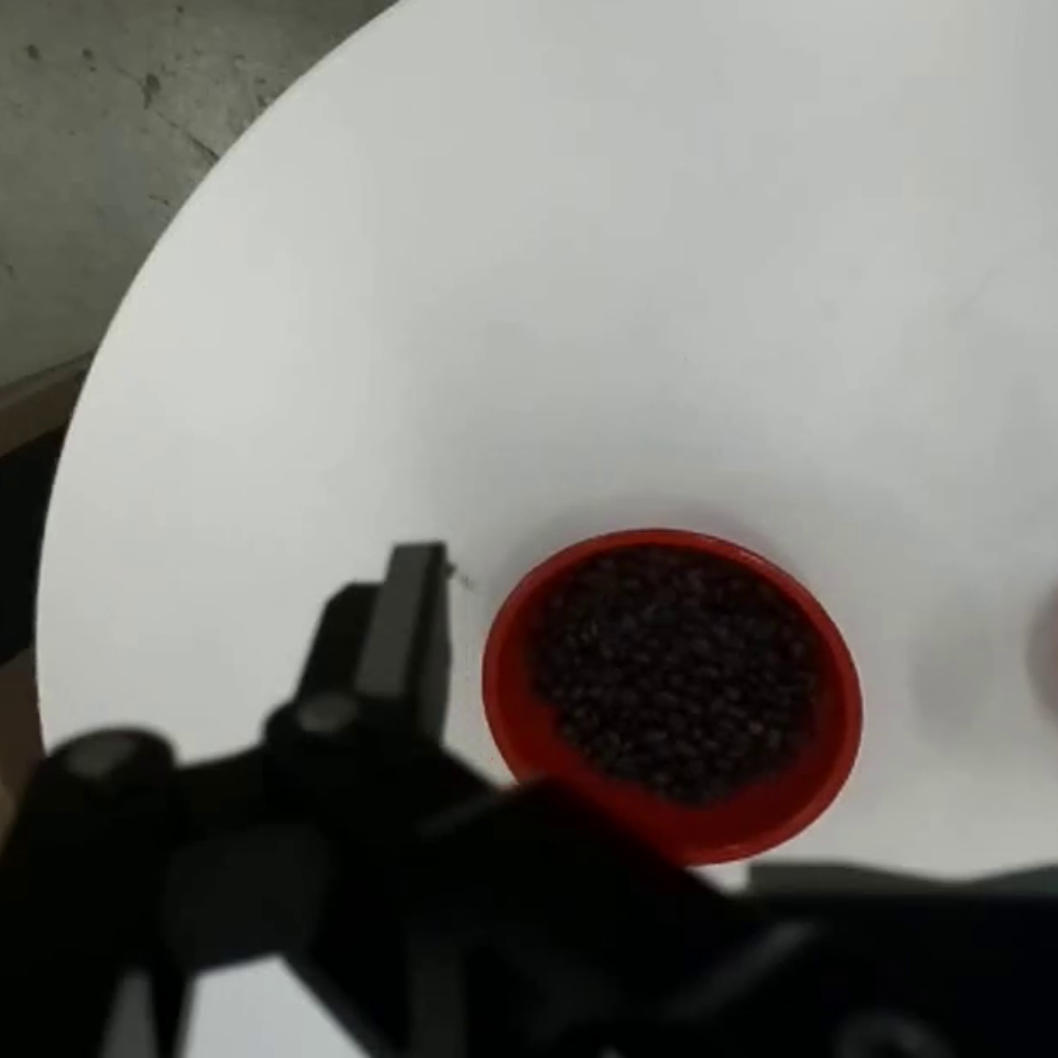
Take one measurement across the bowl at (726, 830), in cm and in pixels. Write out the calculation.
Physical size ≈ 16.2 cm
Opposite edges: (503, 601), (849, 772)
Size in the image = √((849 - 503)² + (772 - 601)²) = 386 px
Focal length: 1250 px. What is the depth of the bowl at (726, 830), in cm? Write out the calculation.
Distance = focal length × physical size / size in the image = 1250 × 16.2 / 386 = 52.5 cm
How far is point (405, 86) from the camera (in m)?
0.54
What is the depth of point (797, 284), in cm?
52.6
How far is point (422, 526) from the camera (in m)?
0.60
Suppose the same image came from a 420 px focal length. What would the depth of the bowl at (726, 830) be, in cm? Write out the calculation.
Distance = focal length × physical size / size in the image = 420 × 16.2 / 386 = 17.6 cm
